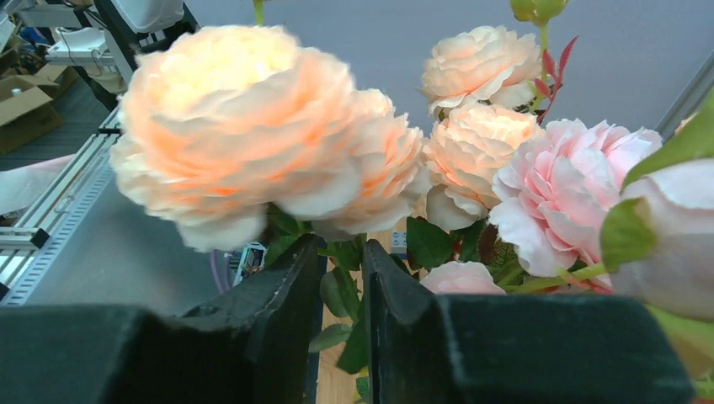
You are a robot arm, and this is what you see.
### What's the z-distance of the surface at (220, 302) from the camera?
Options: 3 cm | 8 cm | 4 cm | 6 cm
8 cm

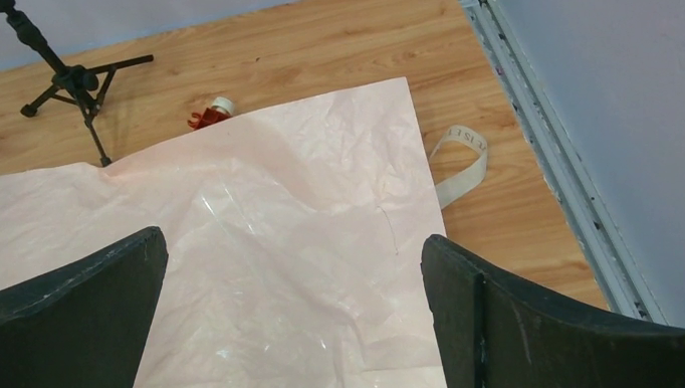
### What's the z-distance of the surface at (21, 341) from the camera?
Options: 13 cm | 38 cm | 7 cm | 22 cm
7 cm

